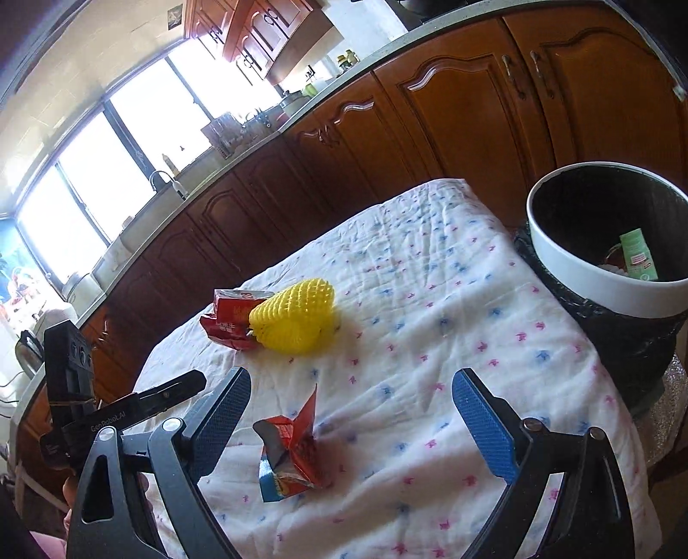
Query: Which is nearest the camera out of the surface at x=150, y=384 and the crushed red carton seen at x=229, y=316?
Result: The crushed red carton seen at x=229, y=316.
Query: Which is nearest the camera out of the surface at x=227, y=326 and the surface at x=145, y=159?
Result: The surface at x=227, y=326.
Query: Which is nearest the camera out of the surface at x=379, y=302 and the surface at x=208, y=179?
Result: The surface at x=379, y=302.
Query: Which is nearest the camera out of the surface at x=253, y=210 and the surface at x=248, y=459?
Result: The surface at x=248, y=459.
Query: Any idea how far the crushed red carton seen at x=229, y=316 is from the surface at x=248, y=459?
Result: 0.156 meters.
